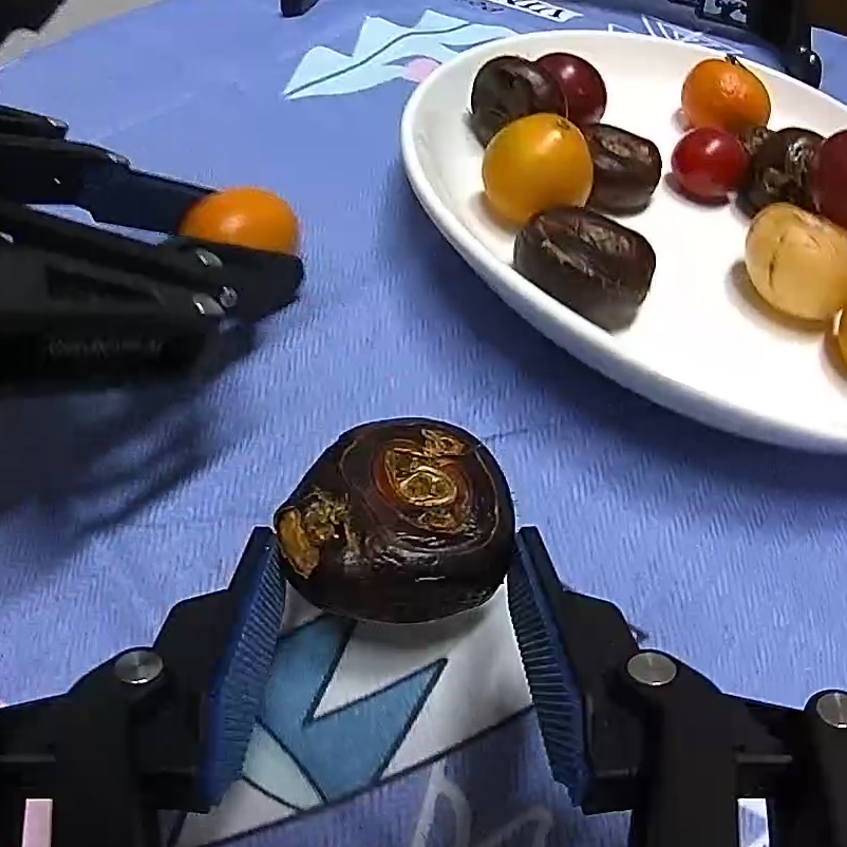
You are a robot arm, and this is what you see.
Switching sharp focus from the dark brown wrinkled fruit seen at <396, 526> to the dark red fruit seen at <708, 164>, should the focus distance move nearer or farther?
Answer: Farther.
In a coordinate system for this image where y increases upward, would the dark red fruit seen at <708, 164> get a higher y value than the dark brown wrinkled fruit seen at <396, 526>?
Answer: Yes.
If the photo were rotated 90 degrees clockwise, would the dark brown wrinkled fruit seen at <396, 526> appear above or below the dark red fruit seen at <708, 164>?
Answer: Above.
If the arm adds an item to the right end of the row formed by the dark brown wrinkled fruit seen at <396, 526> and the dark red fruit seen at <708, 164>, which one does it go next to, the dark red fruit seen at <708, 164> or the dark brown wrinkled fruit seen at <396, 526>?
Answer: The dark red fruit.
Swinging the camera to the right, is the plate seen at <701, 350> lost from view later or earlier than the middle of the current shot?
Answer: Later.
